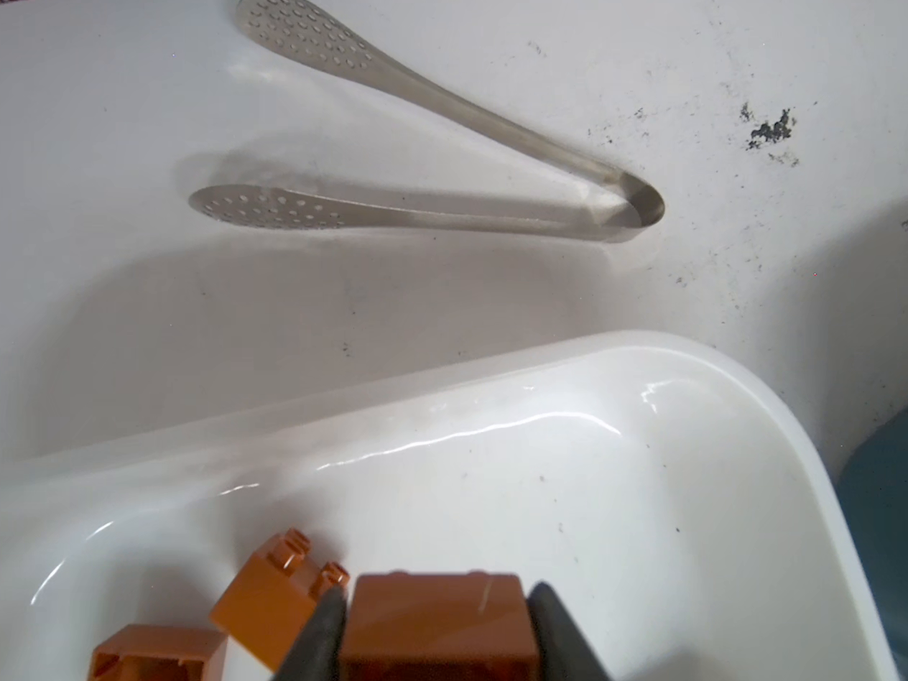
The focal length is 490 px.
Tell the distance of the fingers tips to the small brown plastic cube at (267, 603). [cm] 6.4 centimeters
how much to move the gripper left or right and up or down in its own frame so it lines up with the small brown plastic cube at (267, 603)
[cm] 4.5 centimeters left, then 3.6 centimeters down
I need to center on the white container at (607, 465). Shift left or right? right
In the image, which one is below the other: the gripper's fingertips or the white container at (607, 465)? the gripper's fingertips
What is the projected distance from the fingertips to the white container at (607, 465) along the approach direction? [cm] 7.8 centimeters
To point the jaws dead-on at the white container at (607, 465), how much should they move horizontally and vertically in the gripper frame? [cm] 6.6 centimeters right, then 3.5 centimeters down
